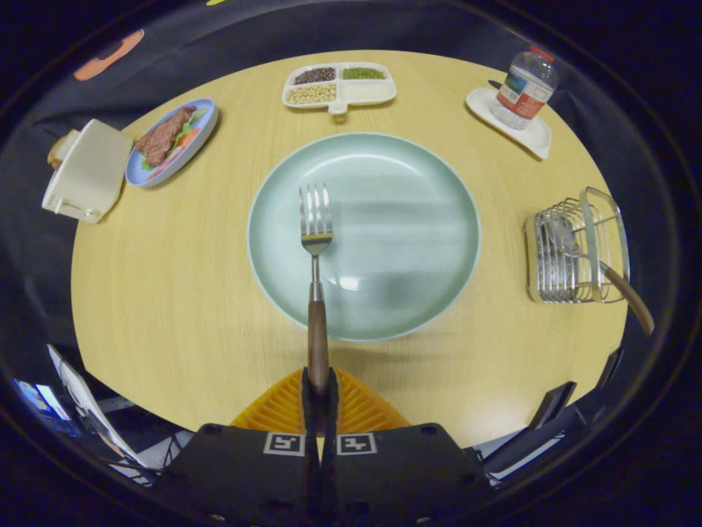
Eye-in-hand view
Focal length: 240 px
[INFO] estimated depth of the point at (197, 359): 20 centimetres
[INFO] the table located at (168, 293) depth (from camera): 22 centimetres
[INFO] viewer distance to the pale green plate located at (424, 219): 20 centimetres
